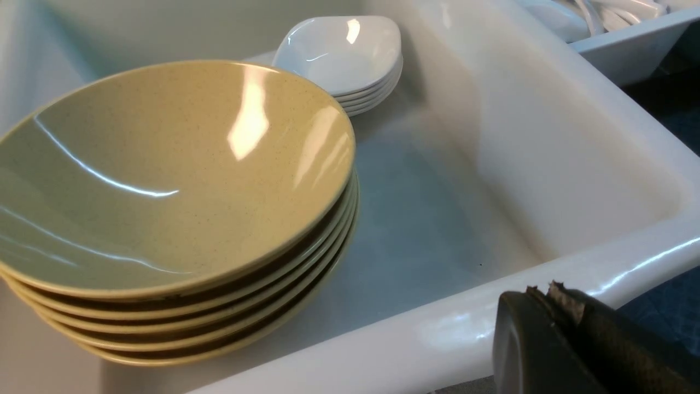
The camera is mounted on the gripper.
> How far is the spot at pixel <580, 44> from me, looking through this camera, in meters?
0.426
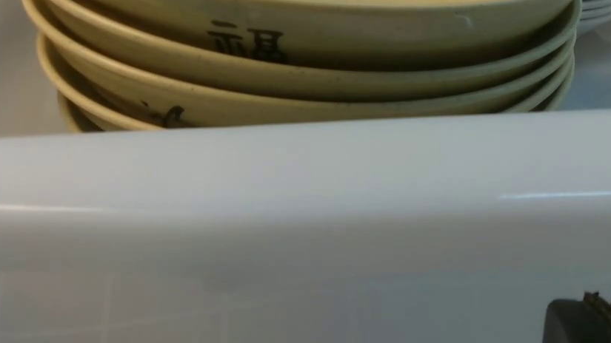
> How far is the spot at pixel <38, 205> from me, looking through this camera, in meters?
0.139
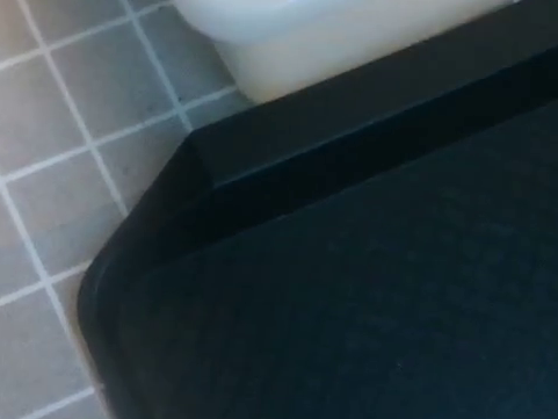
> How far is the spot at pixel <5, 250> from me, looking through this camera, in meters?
0.428
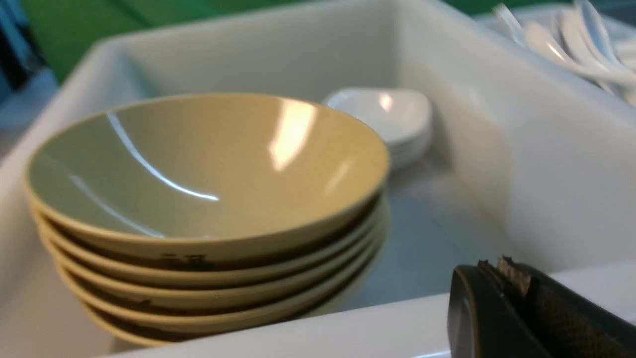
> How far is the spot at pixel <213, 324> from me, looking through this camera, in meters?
0.227
